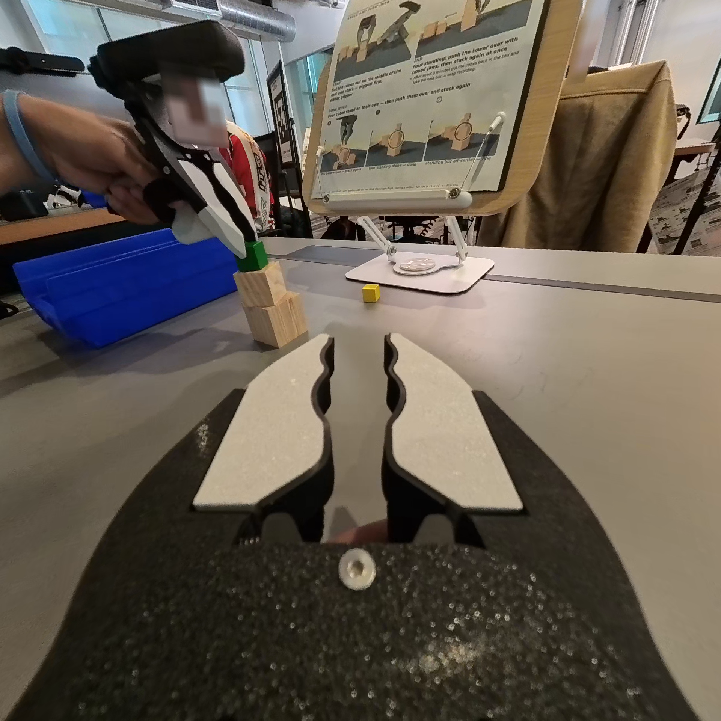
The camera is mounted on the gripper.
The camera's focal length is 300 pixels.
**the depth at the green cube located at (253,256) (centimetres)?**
32.1 centimetres

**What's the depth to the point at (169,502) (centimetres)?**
6.2 centimetres

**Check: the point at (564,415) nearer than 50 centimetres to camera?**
Yes

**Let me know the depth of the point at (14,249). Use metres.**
0.638 metres

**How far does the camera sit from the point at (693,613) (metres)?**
0.130 metres

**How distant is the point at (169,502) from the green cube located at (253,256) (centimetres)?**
30.3 centimetres

